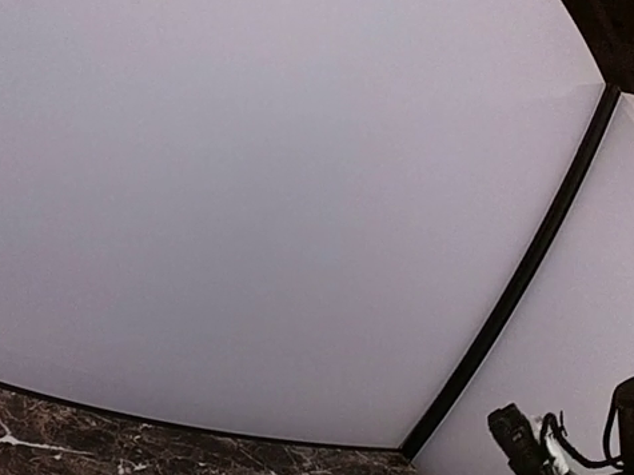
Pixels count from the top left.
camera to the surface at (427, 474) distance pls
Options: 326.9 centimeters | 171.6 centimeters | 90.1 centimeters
90.1 centimeters
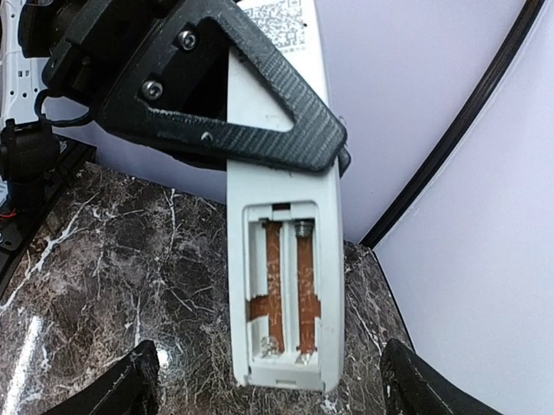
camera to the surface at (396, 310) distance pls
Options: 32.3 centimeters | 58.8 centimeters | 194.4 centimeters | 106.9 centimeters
58.8 centimeters
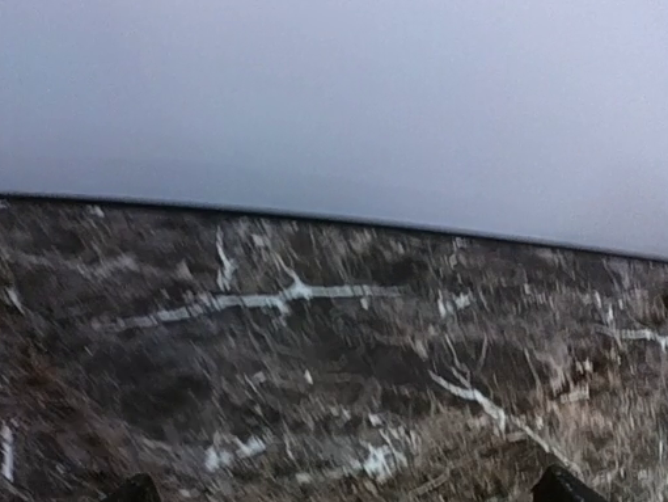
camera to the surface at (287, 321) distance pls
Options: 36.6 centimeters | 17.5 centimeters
36.6 centimeters
